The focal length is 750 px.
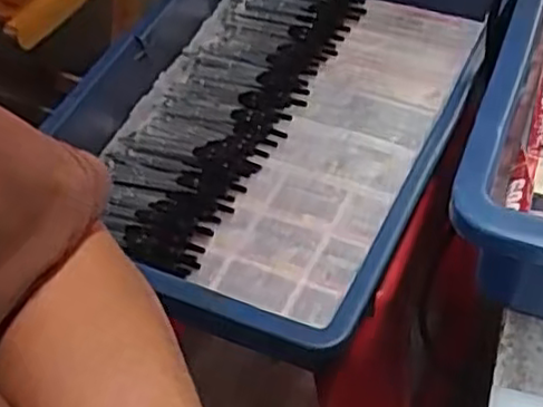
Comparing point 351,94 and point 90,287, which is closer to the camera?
point 90,287

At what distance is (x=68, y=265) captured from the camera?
0.947ft

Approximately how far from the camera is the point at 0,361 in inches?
10.25

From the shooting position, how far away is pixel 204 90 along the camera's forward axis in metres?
0.67

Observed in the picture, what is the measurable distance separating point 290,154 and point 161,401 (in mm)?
388

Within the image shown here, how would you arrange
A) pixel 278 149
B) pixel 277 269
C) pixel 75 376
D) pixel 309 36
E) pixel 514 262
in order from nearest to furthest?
pixel 75 376 → pixel 514 262 → pixel 277 269 → pixel 278 149 → pixel 309 36

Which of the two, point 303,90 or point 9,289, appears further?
point 303,90

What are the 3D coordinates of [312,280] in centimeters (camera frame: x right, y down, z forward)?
(3.1, 5.7, 55.7)

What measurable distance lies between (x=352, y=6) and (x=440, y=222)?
228 millimetres

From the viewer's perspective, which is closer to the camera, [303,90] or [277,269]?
[277,269]

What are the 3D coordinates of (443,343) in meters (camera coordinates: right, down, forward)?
(0.204, 0.167, 0.874)

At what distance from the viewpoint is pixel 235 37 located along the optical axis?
2.339 feet

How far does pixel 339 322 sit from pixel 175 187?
0.665 feet

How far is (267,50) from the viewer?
70.1cm

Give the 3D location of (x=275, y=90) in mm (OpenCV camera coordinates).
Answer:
(5, -98, 669)

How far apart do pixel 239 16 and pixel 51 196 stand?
47.5 centimetres

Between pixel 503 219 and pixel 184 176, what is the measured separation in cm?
34.8

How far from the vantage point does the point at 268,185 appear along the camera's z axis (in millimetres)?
616

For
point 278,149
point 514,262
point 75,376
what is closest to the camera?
point 75,376

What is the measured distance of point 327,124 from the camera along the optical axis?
2.127ft

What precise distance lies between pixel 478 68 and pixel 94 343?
41.2 cm

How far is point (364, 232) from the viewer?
1.897 feet

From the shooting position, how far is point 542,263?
28.1cm
